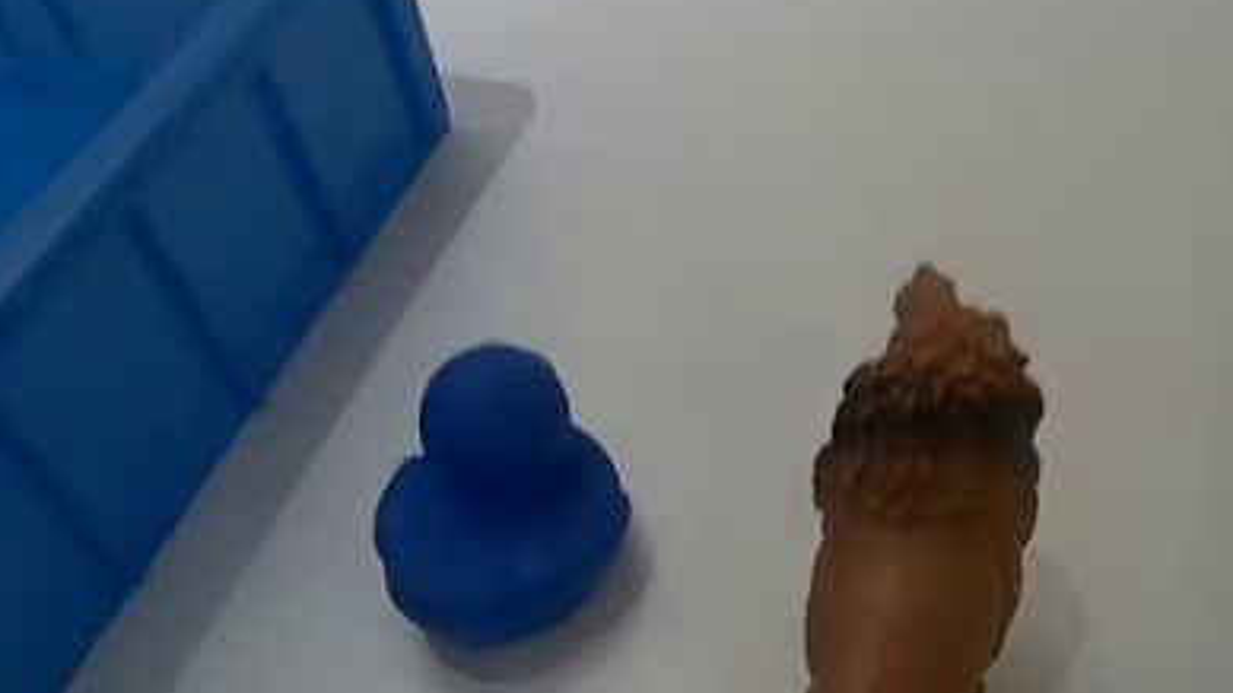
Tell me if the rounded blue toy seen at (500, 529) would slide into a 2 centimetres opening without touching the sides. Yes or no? No.
